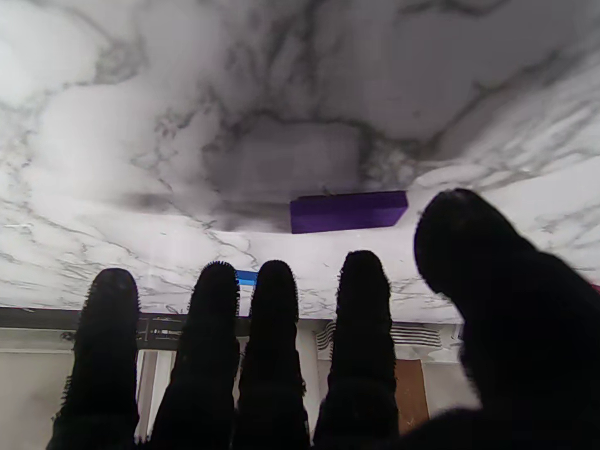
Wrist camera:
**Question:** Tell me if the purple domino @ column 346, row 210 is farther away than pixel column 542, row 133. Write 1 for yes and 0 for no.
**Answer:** 1

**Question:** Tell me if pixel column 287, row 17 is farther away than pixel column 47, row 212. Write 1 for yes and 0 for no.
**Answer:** 0

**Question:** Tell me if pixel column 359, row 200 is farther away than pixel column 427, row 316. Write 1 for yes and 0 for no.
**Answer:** 0

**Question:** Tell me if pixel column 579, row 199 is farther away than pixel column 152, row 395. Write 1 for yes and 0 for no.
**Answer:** 0

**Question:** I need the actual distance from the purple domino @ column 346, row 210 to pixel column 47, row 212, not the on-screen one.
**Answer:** Approx. 13.0 cm.

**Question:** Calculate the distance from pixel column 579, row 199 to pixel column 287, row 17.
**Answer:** Approx. 14.3 cm.

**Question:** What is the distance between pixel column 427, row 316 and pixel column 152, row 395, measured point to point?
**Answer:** Approx. 45.9 cm.

